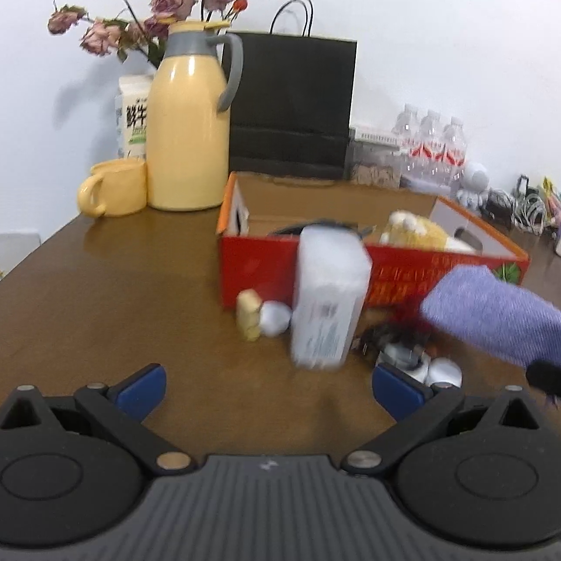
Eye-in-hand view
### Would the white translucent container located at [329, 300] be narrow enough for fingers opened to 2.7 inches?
yep

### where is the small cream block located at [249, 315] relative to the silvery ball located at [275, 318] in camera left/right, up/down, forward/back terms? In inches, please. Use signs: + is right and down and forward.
[-0.8, -0.2, -0.8]

